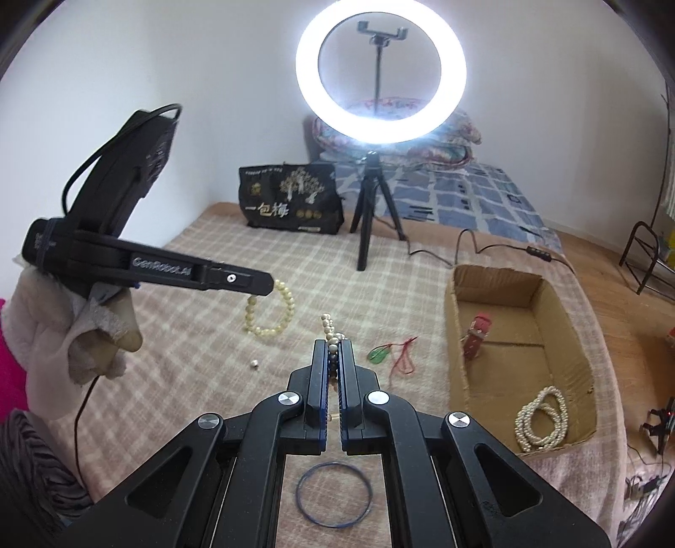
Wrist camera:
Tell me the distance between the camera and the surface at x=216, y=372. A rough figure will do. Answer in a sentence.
Looking through the camera, the surface at x=216, y=372 is about 0.29 metres away.
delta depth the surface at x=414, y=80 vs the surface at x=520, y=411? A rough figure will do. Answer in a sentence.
The front-to-back separation from the surface at x=520, y=411 back to the surface at x=414, y=80 is 0.90 metres.
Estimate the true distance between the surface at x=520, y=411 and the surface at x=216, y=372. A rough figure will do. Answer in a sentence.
The distance from the surface at x=520, y=411 to the surface at x=216, y=372 is 0.36 metres.
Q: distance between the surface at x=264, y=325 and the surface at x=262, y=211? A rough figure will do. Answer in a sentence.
As the crow flies, the surface at x=264, y=325 to the surface at x=262, y=211 is 0.30 metres.
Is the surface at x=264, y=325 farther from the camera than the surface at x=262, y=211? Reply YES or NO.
NO
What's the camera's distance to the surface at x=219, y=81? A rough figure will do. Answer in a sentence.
From the viewpoint of this photo, the surface at x=219, y=81 is 0.54 metres away.
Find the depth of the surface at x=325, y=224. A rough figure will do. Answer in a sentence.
The distance from the camera to the surface at x=325, y=224 is 0.52 metres.
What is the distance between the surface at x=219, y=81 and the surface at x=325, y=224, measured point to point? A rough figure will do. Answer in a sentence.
The real-world distance between the surface at x=219, y=81 and the surface at x=325, y=224 is approximately 0.56 metres.
